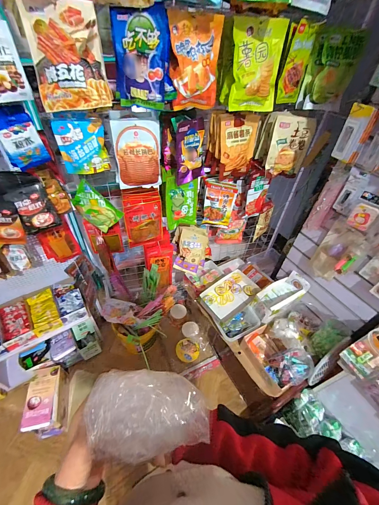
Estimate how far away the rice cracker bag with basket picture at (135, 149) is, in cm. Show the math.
Endpoints: (134, 118), (134, 188)
Physical size ≈ 25.0 cm
Apparent size = 188 − 118 = 70 px
Focal length ≈ 230 px
Distance = focal length × physical size ÷ apparent size = 230 × 25.0 ÷ 70 = 82.1 cm
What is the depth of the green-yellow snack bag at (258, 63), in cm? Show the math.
Endpoints: (261, 16), (255, 112)
Physical size ≈ 31.0 cm
Apparent size = √((261 − 255)² + (112 − 16)²) = 96 px
Distance = focal length × physical size ÷ apparent size = 230 × 31.0 ÷ 96 = 74.3 cm
